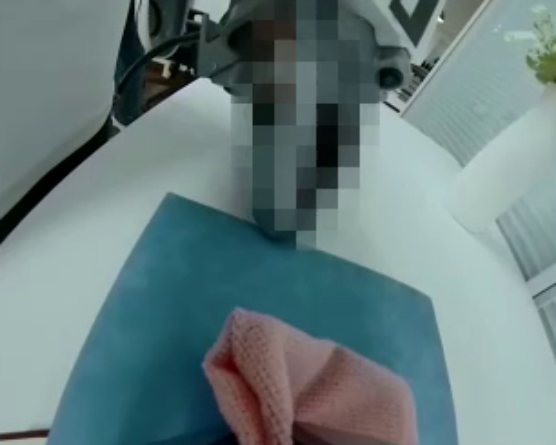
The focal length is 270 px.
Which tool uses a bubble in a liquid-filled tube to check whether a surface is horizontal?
A spirit level uses a bubble to check whether a surface is horizontal.
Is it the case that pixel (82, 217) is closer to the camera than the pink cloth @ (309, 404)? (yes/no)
no
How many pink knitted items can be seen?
One
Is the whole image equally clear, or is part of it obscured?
Part of it, at the top centre, is obscured by blocky pixelation.
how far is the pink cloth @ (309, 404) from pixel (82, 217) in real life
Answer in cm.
around 15.4 cm
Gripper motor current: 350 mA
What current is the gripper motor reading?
The gripper motor current is 350 mA.
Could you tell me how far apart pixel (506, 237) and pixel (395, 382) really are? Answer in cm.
around 56.5 cm
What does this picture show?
A crumpled pink knitted cloth lies on a flat teal square on a white surface, with grey machinery at the top, partly hidden by pixelation, and a white vase-like object with greenery at the right.
